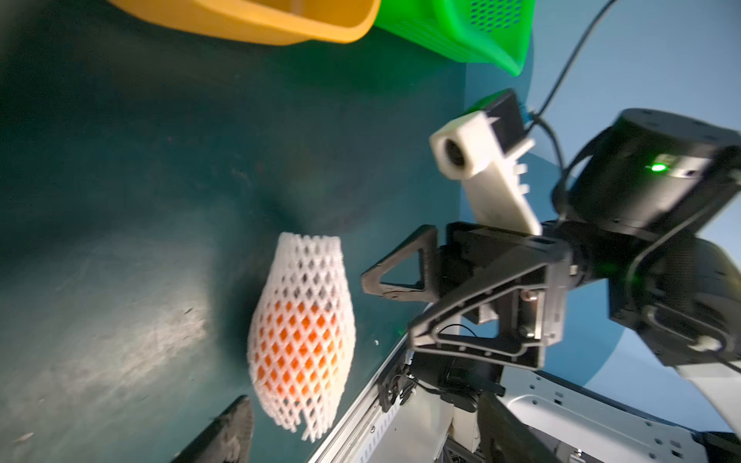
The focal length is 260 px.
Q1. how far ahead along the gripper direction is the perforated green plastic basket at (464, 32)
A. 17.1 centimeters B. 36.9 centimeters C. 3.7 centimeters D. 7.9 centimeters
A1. A.

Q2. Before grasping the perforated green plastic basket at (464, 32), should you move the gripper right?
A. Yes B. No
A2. A.

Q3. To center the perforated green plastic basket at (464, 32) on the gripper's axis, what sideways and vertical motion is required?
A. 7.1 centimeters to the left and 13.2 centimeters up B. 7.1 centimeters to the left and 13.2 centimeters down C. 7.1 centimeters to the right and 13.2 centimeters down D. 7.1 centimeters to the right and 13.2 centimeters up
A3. D.

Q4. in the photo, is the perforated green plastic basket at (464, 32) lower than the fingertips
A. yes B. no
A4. B.

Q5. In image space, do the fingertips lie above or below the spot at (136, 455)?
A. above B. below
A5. A.

